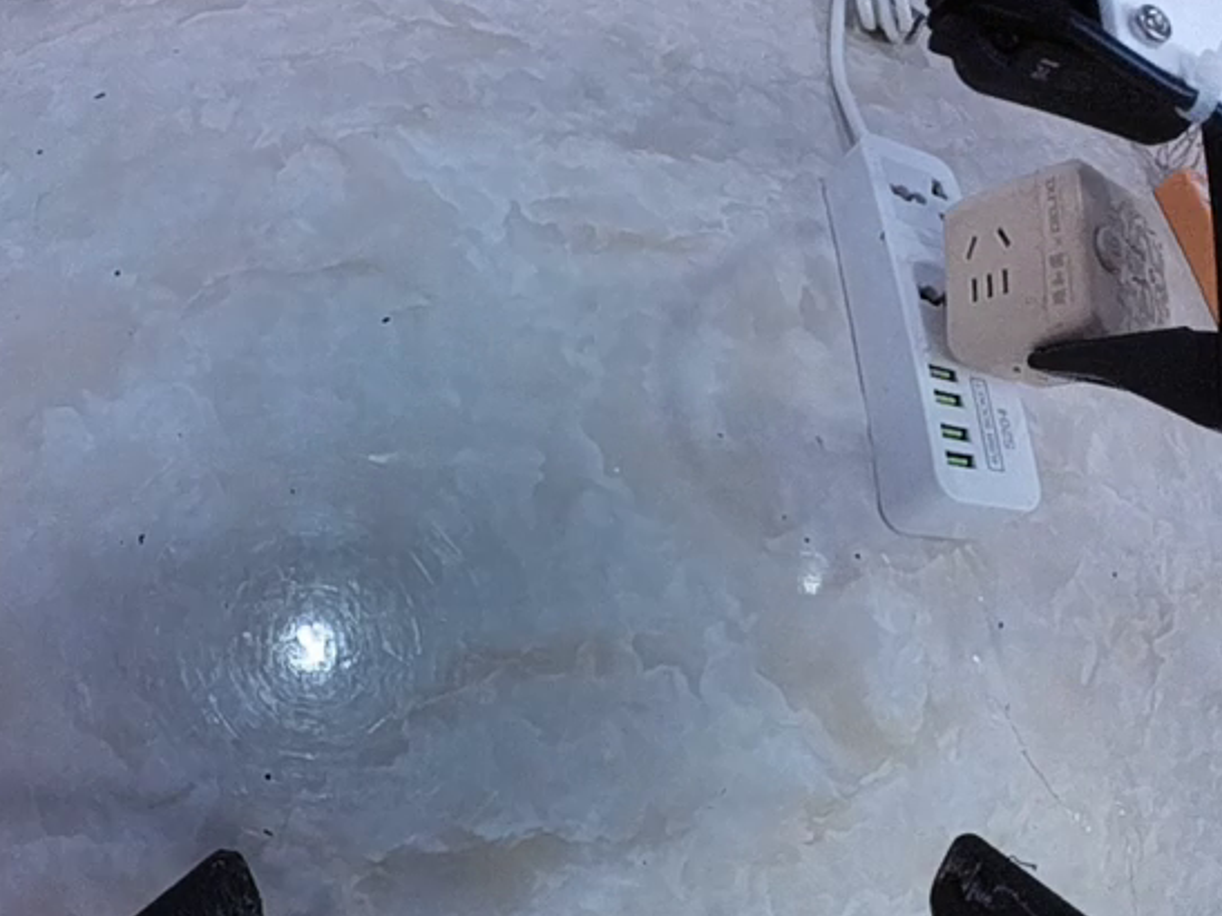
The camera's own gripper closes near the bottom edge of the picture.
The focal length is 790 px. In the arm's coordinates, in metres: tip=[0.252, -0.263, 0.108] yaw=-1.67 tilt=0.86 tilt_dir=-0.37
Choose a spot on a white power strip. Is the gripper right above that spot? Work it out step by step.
White power strip: pixel (948, 425)
Spot straight below the gripper: (478, 848)
Error right in the picture ≈ 0.142 m
Error up in the picture ≈ 0.119 m
Picture right, in the arm's axes = (cos(yaw), sin(yaw)) = (cos(-1.67), sin(-1.67)) = (-0.099, -0.995)
Picture up, in the arm's axes = (-sin(yaw), cos(yaw)) = (0.995, -0.099)
Move = error right × picture right + error up × picture up = 0.142 × (-0.099, -0.995) + 0.119 × (0.995, -0.099) = (0.104, -0.153) m
Goal = tip + move = (0.252, -0.263) + (0.104, -0.153) = (0.356, -0.416) m
Length of the move = √(0.104² + (-0.153)²) = 0.185 m
Lined up (within 0.02 m)? 0.185 ≥ 0.02, so no
